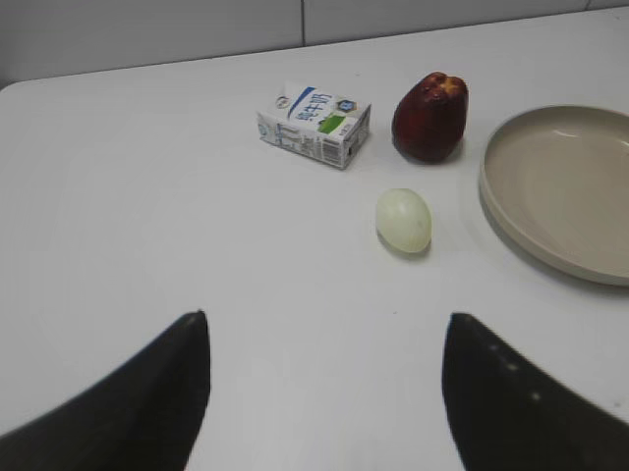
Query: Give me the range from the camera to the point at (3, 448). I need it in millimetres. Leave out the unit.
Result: 66
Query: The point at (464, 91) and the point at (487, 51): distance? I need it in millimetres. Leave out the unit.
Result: 222
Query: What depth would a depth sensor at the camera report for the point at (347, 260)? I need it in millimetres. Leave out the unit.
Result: 421
